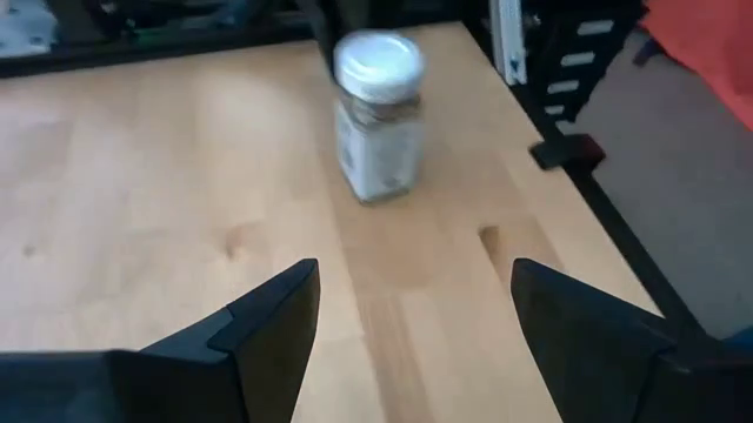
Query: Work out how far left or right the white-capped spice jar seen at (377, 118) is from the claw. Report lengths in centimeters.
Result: Left: 1.2 centimeters
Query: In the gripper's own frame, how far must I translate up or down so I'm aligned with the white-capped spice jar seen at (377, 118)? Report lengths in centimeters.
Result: Up: 3.4 centimeters
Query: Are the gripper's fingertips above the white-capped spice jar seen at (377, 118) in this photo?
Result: No
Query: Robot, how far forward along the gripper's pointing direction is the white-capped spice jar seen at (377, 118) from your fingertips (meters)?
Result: 0.124 meters
